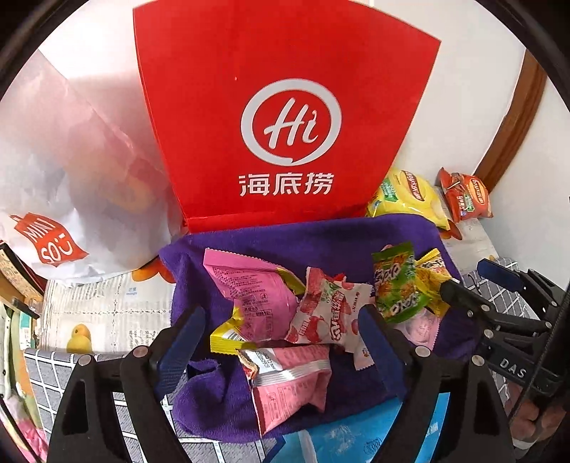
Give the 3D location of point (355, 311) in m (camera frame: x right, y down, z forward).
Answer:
(0.070, 0.061, 0.193)

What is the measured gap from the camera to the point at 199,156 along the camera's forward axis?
0.168 meters

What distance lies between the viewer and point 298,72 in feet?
0.391

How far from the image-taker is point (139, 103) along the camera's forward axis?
0.569ft

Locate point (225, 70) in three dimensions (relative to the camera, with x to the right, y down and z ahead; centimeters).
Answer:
(-3.8, -12.0, 11.0)

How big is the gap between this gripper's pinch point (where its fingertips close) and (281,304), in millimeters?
38

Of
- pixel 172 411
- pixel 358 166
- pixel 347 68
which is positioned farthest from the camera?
pixel 358 166

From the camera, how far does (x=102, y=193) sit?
0.457ft

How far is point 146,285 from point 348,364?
248 mm

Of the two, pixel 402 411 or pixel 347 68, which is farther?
pixel 347 68

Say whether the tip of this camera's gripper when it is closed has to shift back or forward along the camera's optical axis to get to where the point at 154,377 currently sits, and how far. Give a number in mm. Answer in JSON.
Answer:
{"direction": "back", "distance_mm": 71}

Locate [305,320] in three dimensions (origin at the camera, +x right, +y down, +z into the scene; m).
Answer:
(0.020, 0.059, 0.171)

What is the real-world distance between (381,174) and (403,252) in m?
0.089

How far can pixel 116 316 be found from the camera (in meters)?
0.200

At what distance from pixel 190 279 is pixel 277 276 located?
0.094m

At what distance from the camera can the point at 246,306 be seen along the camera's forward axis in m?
0.166

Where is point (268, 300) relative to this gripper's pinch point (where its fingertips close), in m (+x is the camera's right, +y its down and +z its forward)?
(-0.010, 0.006, 0.035)

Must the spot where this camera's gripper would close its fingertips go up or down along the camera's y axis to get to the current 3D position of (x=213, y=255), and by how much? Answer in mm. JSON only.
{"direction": "up", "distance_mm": 28}

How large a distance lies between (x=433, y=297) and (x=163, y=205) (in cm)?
32.0

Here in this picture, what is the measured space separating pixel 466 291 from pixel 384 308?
0.293 feet

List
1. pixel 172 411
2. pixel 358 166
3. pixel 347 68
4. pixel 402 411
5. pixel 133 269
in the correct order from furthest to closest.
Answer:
pixel 133 269 → pixel 358 166 → pixel 172 411 → pixel 347 68 → pixel 402 411

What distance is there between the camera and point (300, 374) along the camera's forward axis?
0.139m

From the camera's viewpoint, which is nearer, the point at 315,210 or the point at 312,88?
the point at 312,88

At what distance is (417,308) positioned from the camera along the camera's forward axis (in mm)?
188

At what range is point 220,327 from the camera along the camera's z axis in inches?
6.66

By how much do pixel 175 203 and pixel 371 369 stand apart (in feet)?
0.972

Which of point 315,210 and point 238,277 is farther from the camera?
point 315,210
